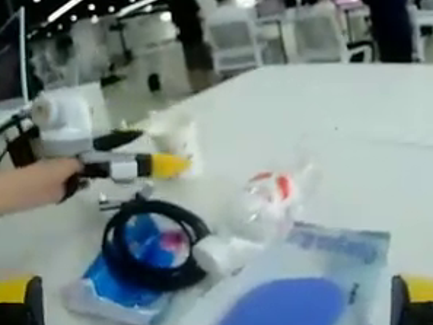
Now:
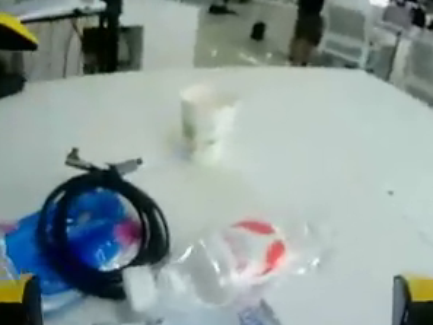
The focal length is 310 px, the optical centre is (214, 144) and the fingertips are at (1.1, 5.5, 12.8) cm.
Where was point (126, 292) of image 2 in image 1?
[204, 265]
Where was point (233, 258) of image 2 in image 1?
[262, 197]
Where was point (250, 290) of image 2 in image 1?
[284, 216]
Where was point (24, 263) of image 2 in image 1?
[114, 292]
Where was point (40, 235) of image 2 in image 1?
[113, 267]
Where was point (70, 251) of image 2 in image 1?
[145, 266]
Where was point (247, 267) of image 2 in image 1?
[273, 198]
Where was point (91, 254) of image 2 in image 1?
[160, 261]
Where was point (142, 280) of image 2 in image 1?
[214, 242]
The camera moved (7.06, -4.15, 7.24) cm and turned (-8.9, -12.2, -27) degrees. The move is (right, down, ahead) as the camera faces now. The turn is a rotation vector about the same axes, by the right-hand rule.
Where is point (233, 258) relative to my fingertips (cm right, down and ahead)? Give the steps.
Match in image 1: (262, 197)
Lens distortion: small
Corrected for the turn = (262, 197) rotated by (8.9, 12.2, 27) degrees = (309, 183)
Shift in x = 309 - 233 = 76 px
Pixels from centre = 309 - 214 = 95 px
Depth = (focal length · move right - pixels from centre · move ahead) / shift = (310 · 7.06 - 95 · 7.24) / 76 = (2188.6 - 687.8) / 76 = 1500.8 / 76 = 19.7 cm
Right of the camera ≈ 1.3 cm
Down from the camera ≈ 7.6 cm
Offset = (right, down, depth) - fingertips = (1.3, 7.6, 19.7) - (1.1, 5.5, 12.8) = (0.2, 2.1, 6.9) cm
Between the fingers? no
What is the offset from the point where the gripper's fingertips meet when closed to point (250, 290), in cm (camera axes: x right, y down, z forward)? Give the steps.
Match in image 1: (284, 216)
Lens distortion: too large to triangulate
Estimated depth ≈ 21.2 cm
Right of the camera ≈ 2.6 cm
Down from the camera ≈ 10.9 cm
Offset = (right, down, depth) - fingertips = (2.6, 10.9, 21.2) - (1.1, 5.5, 12.8) = (1.5, 5.4, 8.4) cm
Between the fingers? no
